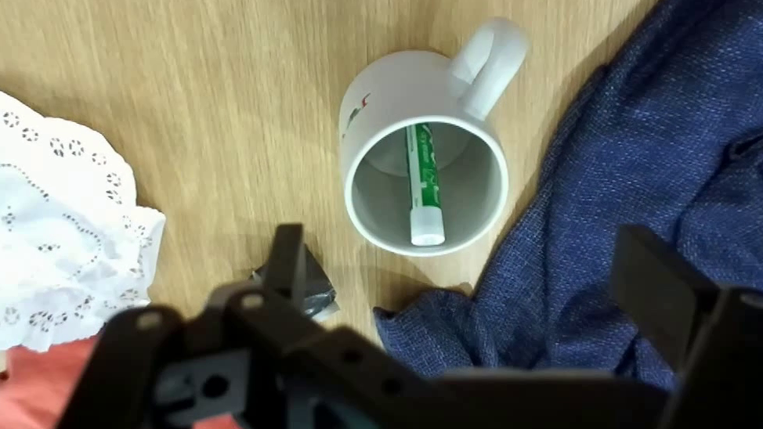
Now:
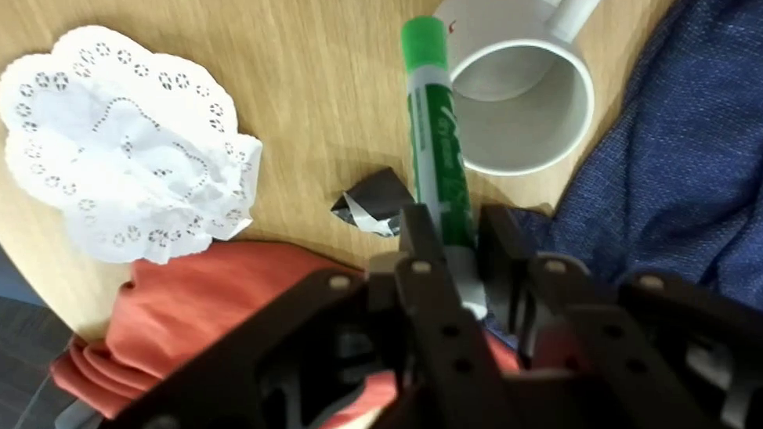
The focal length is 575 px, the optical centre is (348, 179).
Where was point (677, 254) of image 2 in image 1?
[595, 337]
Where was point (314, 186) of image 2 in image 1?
[222, 263]
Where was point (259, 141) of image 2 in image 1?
[162, 214]
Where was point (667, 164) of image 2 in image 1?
[583, 244]
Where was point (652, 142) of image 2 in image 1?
[567, 223]
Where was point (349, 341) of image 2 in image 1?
on the gripper
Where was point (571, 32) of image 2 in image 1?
[483, 110]
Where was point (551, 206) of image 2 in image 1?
[470, 286]
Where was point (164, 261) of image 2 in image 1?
[44, 348]
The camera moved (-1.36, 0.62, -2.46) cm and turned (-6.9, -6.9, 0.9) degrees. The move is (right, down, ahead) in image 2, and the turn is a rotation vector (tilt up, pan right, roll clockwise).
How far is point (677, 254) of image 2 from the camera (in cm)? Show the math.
In image 1: (595, 337)
Lens distortion: small
Without the rotation = (595, 337) rotated by (6.9, 6.9, -0.9) degrees = (676, 267)
Disparity in y = 267 - 254 = 13 px
Pixels from centre = 267 - 179 = 88 px
Depth = (focal length * move down - pixels from centre * move ahead) / disparity = (575 * 0.62 - 88 * (-2.46)) / 13 = (356.5 - (-216.48)) / 13 = 572.98 / 13 = 44.1 cm
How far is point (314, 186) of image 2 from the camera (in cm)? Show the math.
In image 1: (222, 263)
Lens distortion: small
Without the rotation = (222, 263) rotated by (6.9, 6.9, -0.9) degrees = (295, 194)
Disparity in x = 295 - 314 = -19 px
Pixels from centre = 295 - 348 = -53 px
Depth = (focal length * move right - pixels from centre * move ahead) / disparity = (575 * (-1.36) - (-53) * (-2.46)) / (-19) = (-782 - 130.38) / (-19) = -912.38 / (-19) = 48.0 cm
